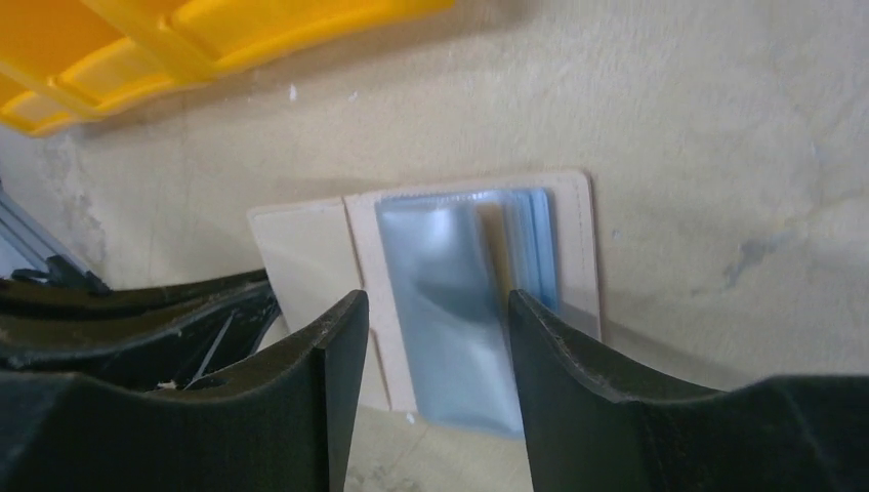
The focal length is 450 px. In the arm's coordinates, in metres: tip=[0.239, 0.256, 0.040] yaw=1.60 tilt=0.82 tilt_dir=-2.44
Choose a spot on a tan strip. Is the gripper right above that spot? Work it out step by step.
Tan strip: at (494, 231)
Spot straight below the gripper: (462, 285)
Error right in the picture ~ 0.010 m
Error up in the picture ~ 0.020 m
Picture right, in the arm's axes = (cos(yaw), sin(yaw)) = (cos(1.60), sin(1.60)) = (-0.029, 1.000)
Picture up, in the arm's axes = (-sin(yaw), cos(yaw)) = (-1.000, -0.029)
Move = error right * picture right + error up * picture up = 0.010 * (-0.029, 1.000) + 0.020 * (-1.000, -0.029) = (-0.020, 0.009) m
Goal = tip + move = (0.239, 0.256) + (-0.020, 0.009) = (0.219, 0.265) m
Distance to move = sqrt((-0.020)**2 + 0.009**2) = 0.022 m
Lined up (within 0.02 m)? 0.022 >= 0.02, so no
